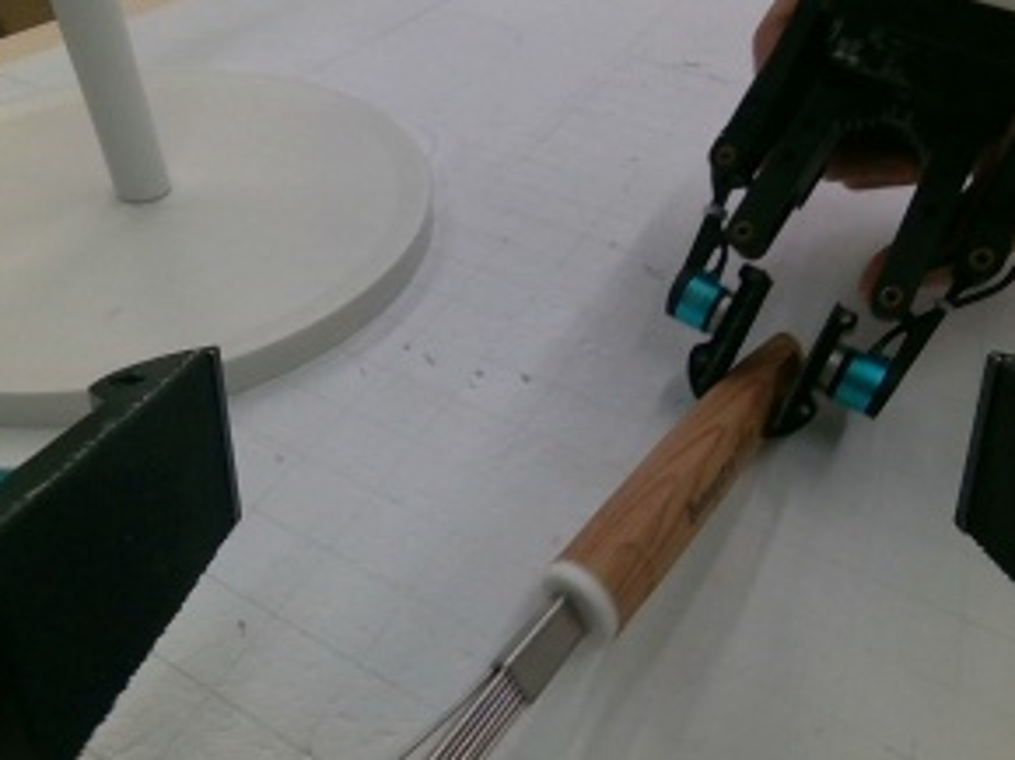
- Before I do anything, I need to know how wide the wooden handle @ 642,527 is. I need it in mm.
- It measures about 20 mm.
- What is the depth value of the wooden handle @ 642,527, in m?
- It's 0.168 m away.
